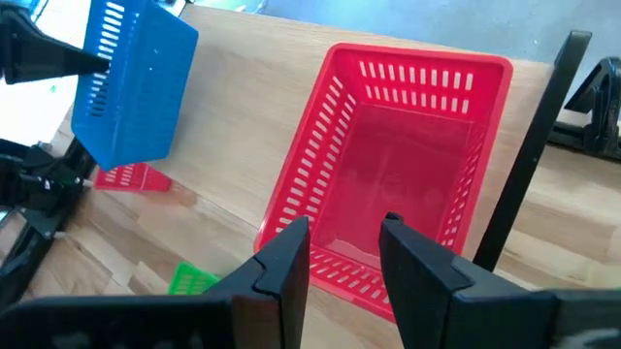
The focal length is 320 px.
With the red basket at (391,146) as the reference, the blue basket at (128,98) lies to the left in the picture.
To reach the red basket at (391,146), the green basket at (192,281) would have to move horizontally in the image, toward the right.
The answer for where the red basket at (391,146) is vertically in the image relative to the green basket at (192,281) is up.
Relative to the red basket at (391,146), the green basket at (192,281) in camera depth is farther.
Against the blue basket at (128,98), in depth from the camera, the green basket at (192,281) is farther.
